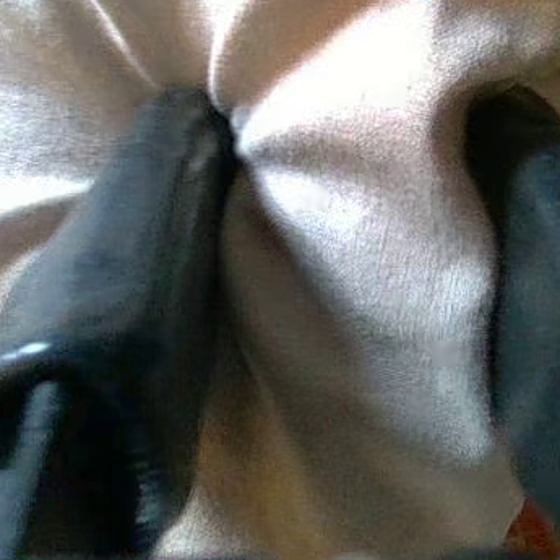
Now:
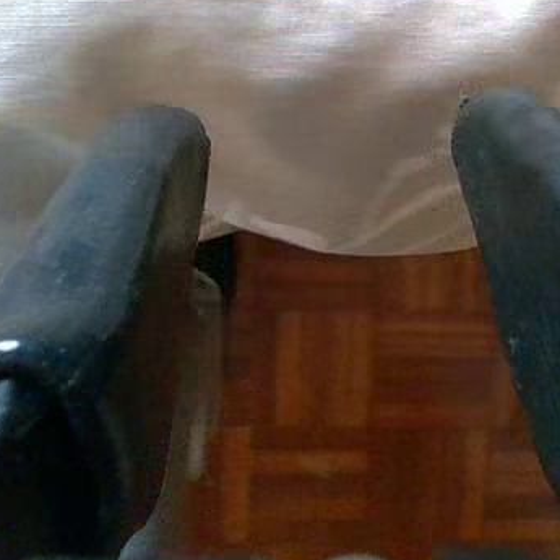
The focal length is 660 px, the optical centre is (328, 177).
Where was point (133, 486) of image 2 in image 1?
on the gripper
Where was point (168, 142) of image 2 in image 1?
on the gripper
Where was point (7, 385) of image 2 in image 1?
on the gripper
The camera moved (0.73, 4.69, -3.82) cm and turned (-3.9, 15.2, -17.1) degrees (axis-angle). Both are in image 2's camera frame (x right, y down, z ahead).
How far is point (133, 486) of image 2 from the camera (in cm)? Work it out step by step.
Same point in image 1: it moves with the camera, so can't triangulate
Depth by eye ≈ 6.5 cm
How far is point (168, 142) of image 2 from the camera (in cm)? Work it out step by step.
Same point in image 1: it moves with the camera, so can't triangulate
Depth by eye ≈ 7.9 cm
